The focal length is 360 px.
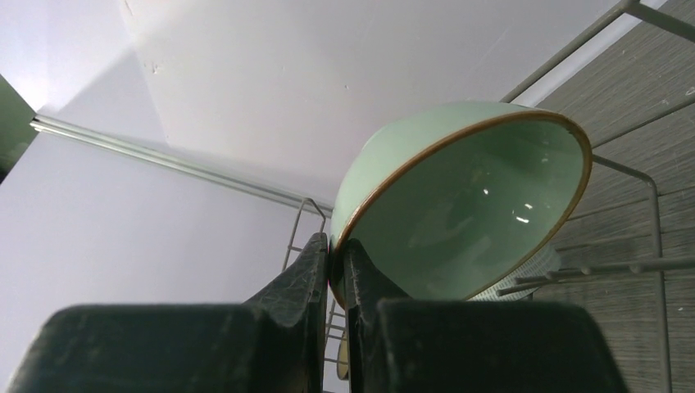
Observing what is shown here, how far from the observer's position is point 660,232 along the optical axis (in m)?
0.252

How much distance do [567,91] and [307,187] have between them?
61.0 centimetres

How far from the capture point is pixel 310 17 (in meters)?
0.451

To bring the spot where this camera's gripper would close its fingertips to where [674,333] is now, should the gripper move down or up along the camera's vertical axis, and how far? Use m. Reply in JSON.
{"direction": "down", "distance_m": 0.068}

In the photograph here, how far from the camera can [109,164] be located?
2.960 ft

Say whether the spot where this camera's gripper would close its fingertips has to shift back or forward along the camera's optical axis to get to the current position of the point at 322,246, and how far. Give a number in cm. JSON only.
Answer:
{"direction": "back", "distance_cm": 2.5}

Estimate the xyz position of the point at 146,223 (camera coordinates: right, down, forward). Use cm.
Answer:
(-48.9, 5.7, 87.5)

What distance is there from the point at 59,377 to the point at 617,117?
412mm

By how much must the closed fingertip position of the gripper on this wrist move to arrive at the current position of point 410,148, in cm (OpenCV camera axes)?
(2.5, -3.5, -3.5)

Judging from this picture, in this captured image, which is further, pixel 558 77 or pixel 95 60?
pixel 95 60

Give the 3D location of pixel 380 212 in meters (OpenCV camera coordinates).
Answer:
(0.018, 0.006, 0.173)

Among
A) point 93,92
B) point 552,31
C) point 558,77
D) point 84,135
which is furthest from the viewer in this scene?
point 84,135

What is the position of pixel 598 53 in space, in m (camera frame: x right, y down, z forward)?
(0.271, -0.156, 0.371)

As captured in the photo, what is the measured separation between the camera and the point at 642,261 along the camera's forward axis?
0.256m

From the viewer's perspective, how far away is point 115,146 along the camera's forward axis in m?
0.902

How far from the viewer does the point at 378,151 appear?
13.0cm

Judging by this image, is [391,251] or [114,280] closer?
[391,251]

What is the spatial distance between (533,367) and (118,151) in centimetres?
107.4

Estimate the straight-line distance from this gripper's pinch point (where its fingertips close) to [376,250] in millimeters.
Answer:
35

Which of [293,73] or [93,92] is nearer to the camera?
[293,73]

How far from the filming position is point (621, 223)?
28.2 centimetres

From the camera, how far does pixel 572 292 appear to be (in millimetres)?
311

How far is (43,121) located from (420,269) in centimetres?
109.4

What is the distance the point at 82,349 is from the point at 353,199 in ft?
0.319

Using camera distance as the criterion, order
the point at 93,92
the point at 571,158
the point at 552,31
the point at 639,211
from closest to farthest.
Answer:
the point at 571,158 < the point at 639,211 < the point at 552,31 < the point at 93,92

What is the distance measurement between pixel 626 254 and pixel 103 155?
106.4 cm

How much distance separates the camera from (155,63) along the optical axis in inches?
24.18
